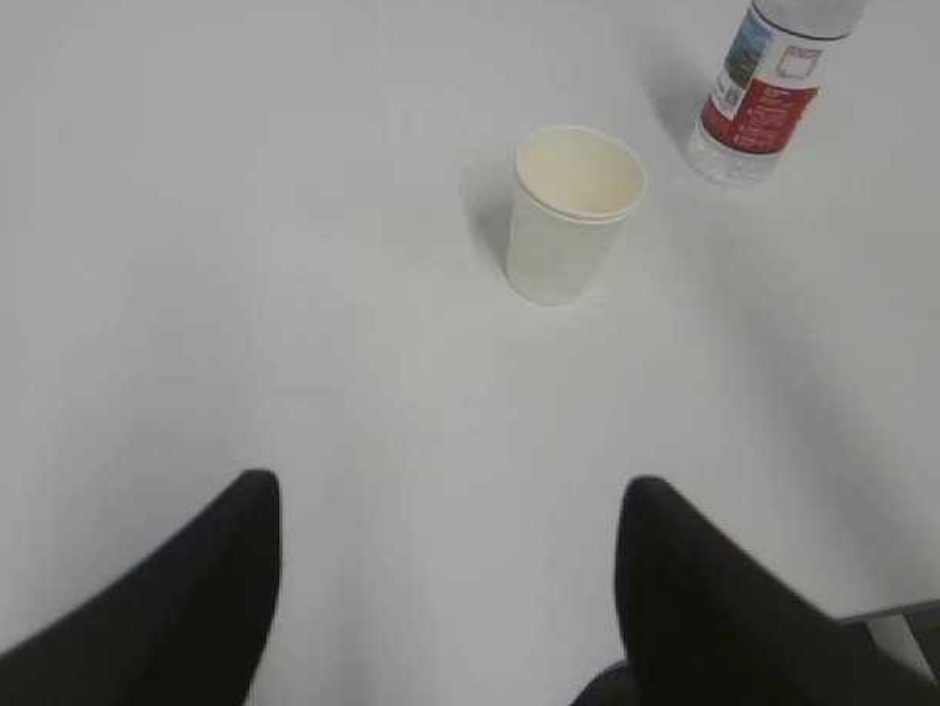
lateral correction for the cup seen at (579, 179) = right
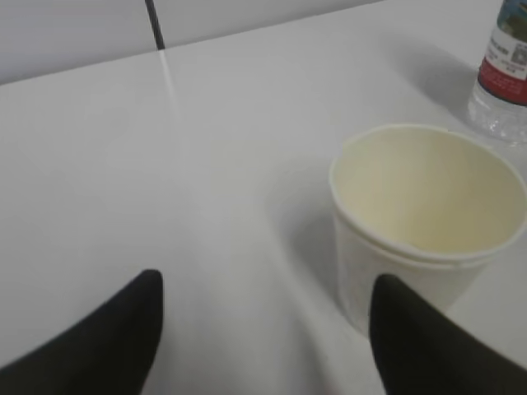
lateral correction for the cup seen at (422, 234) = right
